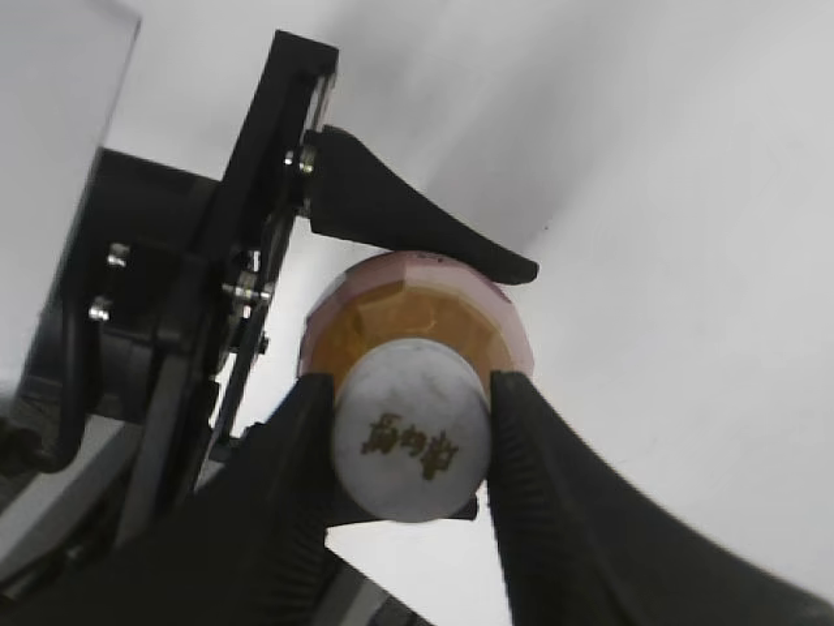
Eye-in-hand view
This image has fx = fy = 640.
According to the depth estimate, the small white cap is 11 centimetres from the camera.
